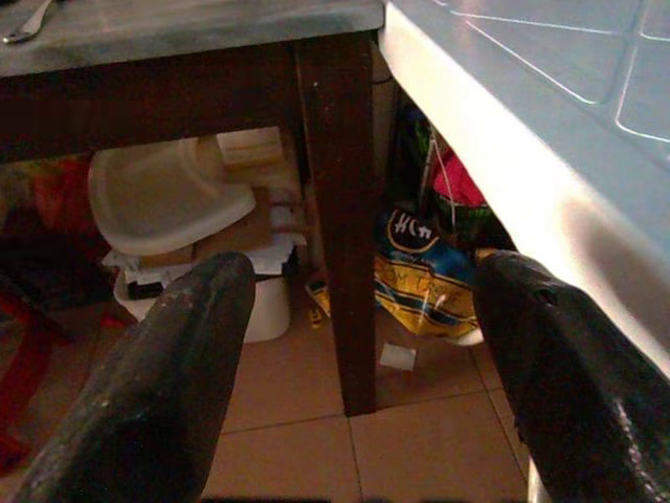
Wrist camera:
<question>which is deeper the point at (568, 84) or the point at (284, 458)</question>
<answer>The point at (284, 458)</answer>
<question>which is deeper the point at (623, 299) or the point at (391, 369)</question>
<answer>The point at (391, 369)</answer>
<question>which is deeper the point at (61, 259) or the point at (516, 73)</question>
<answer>The point at (61, 259)</answer>
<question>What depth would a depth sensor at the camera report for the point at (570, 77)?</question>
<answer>19.4 centimetres</answer>
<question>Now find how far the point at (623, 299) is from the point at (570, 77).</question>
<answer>12.5 centimetres</answer>
